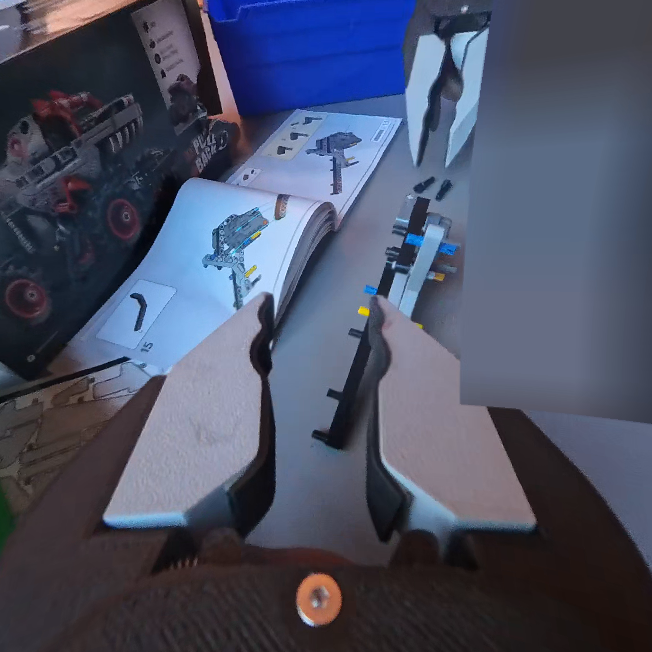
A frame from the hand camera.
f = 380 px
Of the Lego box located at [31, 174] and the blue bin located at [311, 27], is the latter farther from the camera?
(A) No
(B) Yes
B
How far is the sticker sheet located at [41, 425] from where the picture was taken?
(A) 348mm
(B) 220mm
B
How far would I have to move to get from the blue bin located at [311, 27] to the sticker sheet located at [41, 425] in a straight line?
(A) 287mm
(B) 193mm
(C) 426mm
C
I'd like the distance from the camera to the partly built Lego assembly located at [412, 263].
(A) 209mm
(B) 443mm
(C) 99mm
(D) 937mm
A
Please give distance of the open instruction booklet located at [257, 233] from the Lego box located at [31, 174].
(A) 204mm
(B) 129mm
B
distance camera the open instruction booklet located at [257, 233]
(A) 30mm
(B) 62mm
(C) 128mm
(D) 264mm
D
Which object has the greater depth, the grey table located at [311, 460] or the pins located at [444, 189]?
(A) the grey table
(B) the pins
B
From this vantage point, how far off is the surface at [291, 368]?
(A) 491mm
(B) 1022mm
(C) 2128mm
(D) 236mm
D
